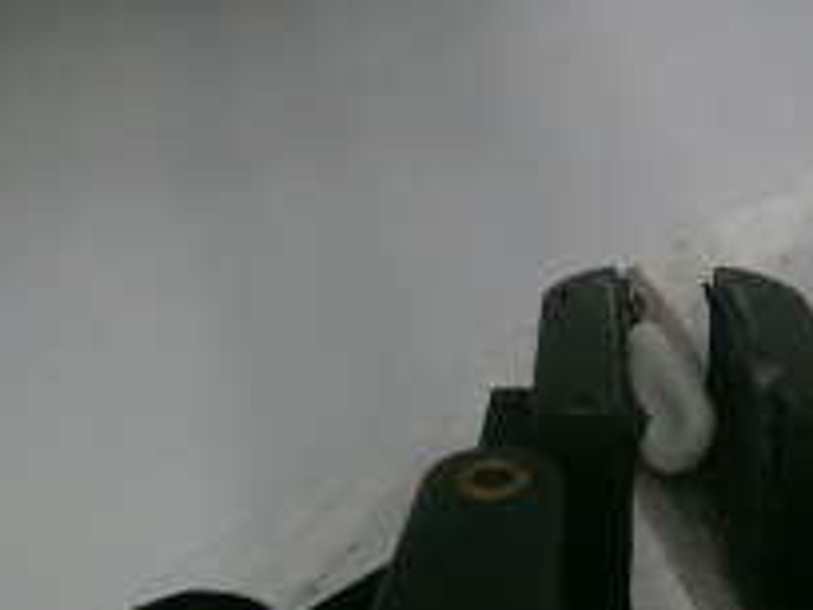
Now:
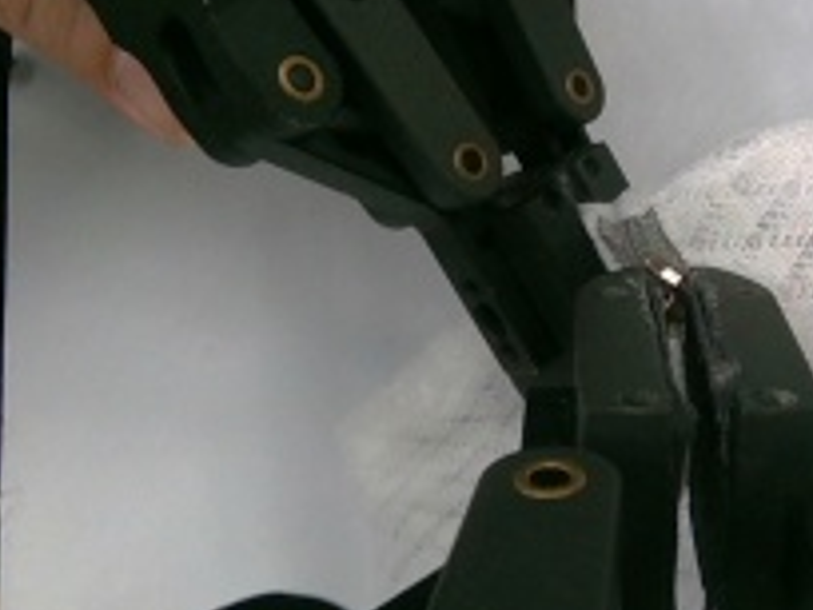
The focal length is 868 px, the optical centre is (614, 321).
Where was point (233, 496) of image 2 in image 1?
[90, 564]
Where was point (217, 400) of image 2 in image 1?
[66, 445]
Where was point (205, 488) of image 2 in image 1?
[55, 557]
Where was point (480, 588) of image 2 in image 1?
on the gripper
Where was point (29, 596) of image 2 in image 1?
out of view
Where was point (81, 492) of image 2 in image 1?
out of view
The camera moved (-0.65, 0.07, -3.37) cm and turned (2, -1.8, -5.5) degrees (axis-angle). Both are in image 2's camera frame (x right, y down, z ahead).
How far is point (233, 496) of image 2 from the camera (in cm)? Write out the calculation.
Match in image 1: (90, 564)
Lens distortion: small
With the camera's turn undone = (90, 564) rotated by (-2, 1.8, 5.5) degrees = (100, 542)
Shift in x = 100 − 233 = -133 px
Pixels from centre = 100 − 614 = -514 px
Depth = (focal length × move right − pixels from centre × move ahead) ÷ shift = (868 × (-0.65) − (-514) × (-3.37)) ÷ (-133) = (-564.2 − 1732.18) ÷ (-133) = -2296.38 ÷ (-133) = 17.3 cm
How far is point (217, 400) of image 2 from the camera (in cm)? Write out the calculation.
Match in image 1: (66, 445)
Lens distortion: small
With the camera's turn undone = (66, 445) rotated by (-2, 1.8, 5.5) degrees = (90, 422)
Shift in x = 90 − 217 = -127 px
Pixels from centre = 90 − 614 = -524 px
Depth = (focal length × move right − pixels from centre × move ahead) ÷ shift = (868 × (-0.65) − (-524) × (-3.37)) ÷ (-127) = (-564.2 − 1765.88) ÷ (-127) = -2330.08 ÷ (-127) = 18.3 cm
